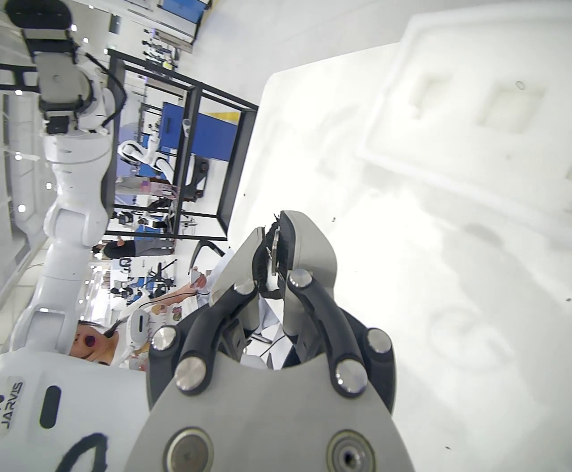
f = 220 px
I need to know which is nearer the camera, pixel (214, 322) or pixel (184, 296).
pixel (214, 322)

In this picture, how far from the camera is pixel (360, 328)? I need it in metres. Round it. Number only.
0.07

Pixel (464, 107) vs pixel (146, 15): is the first one nearer the camera?
Yes

